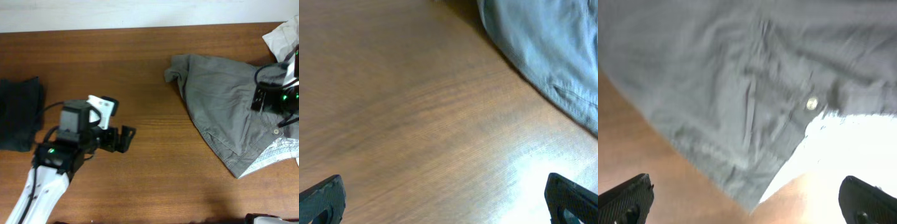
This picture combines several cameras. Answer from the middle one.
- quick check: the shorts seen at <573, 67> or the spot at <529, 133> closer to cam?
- The spot at <529, 133> is closer to the camera.
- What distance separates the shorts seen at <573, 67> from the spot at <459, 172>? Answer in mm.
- That's roughly 301 mm.
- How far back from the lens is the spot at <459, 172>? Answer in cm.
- The camera is 26.8 cm from the spot at <459, 172>.
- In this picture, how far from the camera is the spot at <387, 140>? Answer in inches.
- That's 9.9 in.
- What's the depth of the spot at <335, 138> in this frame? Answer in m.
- About 0.235 m.
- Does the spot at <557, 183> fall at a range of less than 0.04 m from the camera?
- No
